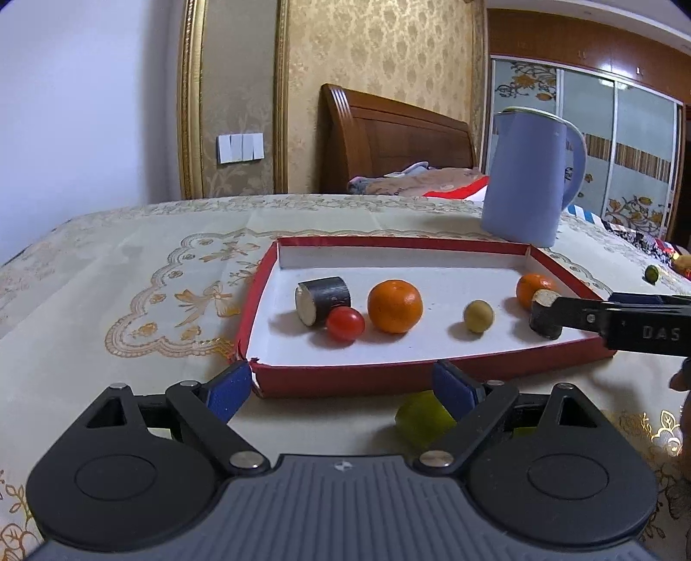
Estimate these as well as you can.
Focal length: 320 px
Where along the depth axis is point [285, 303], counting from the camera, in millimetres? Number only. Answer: 284
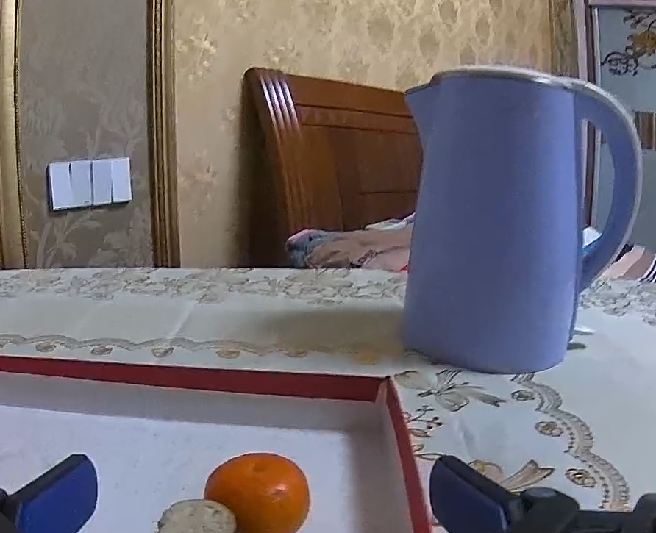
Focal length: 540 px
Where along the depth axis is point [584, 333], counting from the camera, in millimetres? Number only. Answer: 494
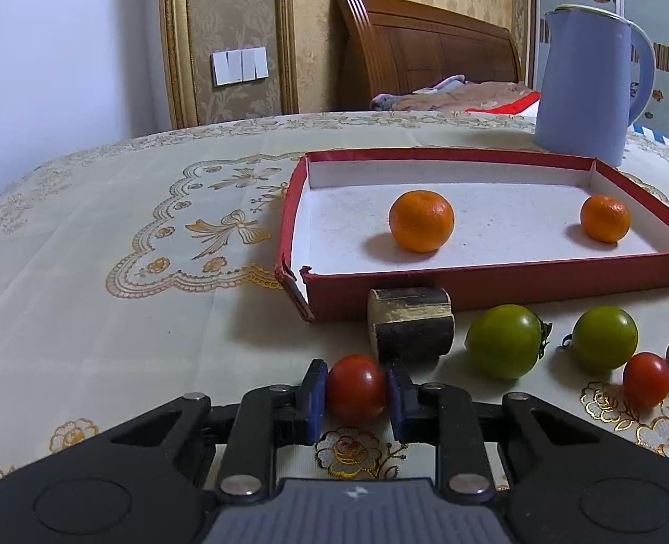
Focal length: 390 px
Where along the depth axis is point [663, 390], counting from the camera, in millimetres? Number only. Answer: 124
